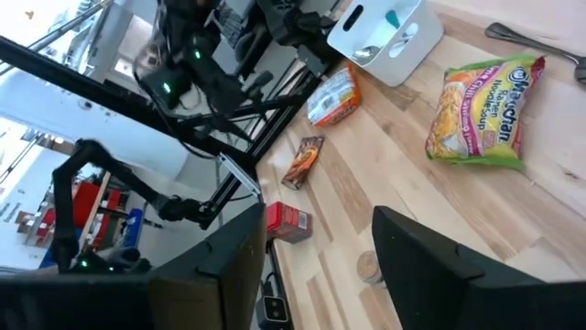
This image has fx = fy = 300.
- Is it the case that the noodle packet near (481, 112) is closer to the camera than the point at (193, 71)?
= yes
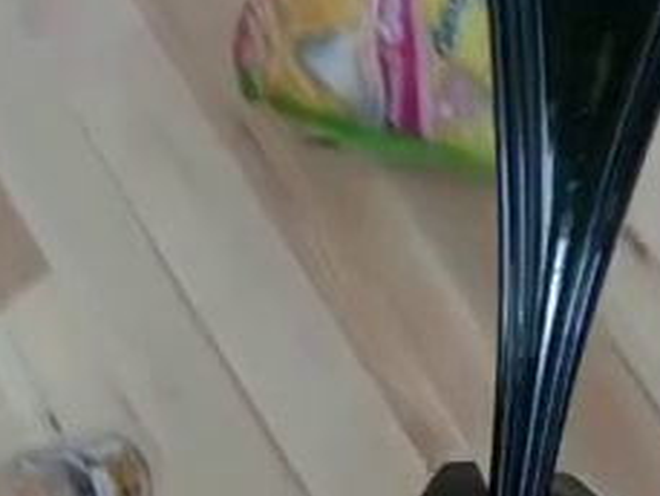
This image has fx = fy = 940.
- Is it the case that the point at (577, 160) is closer to the camera than the point at (485, 286)?
= yes
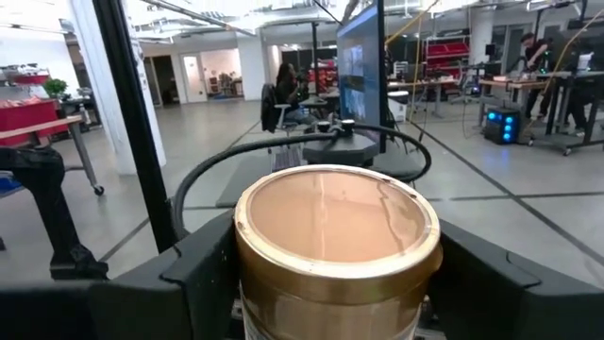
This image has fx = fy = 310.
- Is it the case that the point at (169, 89) is closer to the camera than the point at (161, 244)?
= no
